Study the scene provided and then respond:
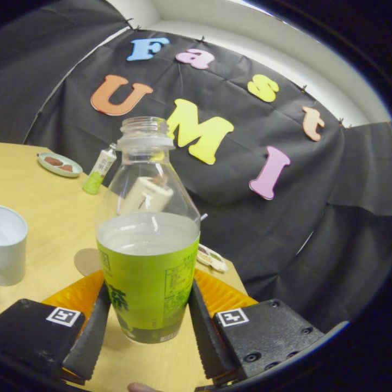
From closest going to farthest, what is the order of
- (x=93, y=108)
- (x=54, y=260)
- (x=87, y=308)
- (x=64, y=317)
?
(x=64, y=317)
(x=87, y=308)
(x=54, y=260)
(x=93, y=108)

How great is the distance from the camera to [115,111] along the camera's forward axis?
74.8 centimetres

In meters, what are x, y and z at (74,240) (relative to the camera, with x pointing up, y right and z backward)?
(-0.107, -0.241, -0.283)

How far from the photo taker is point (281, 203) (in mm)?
836

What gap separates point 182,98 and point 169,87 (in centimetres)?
12.1

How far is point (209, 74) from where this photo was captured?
2.655 feet

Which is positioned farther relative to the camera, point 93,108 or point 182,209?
point 93,108

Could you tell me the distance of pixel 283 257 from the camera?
80.5 cm

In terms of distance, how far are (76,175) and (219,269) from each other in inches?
27.90

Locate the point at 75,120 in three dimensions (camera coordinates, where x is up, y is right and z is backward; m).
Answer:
(0.485, -0.619, -0.701)

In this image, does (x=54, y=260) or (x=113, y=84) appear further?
(x=113, y=84)

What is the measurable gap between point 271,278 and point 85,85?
166.4 cm

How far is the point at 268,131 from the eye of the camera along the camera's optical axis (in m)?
0.850

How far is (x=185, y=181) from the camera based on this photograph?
819 mm

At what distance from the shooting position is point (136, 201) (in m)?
0.087

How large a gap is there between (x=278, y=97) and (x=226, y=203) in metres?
0.868

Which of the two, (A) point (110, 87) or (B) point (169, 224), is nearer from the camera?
(B) point (169, 224)

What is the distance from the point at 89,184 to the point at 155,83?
0.749 metres

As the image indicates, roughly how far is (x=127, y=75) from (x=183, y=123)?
1.689 ft

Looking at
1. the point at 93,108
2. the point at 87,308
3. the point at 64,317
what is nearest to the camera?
the point at 64,317

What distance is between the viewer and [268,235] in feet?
2.717

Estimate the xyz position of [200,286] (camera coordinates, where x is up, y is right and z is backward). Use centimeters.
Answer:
(-7.5, 0.8, -11.4)

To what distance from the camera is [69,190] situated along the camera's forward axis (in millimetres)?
494
